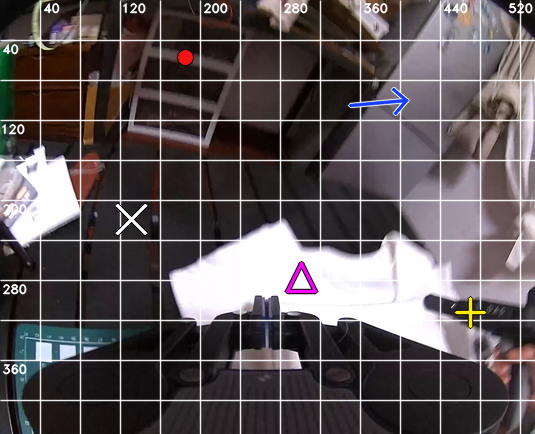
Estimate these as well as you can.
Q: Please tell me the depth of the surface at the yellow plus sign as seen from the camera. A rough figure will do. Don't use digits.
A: one hundred eighty-seven millimetres
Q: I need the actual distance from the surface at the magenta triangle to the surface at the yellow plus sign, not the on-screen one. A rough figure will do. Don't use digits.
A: one hundred ninety millimetres
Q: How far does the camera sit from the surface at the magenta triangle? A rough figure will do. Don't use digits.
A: two hundred twenty-two millimetres
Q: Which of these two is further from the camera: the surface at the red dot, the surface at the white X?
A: the surface at the red dot
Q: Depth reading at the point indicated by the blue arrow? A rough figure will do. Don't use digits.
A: seven hundred nineteen millimetres
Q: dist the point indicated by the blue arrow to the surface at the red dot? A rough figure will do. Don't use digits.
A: nine hundred thirty-one millimetres
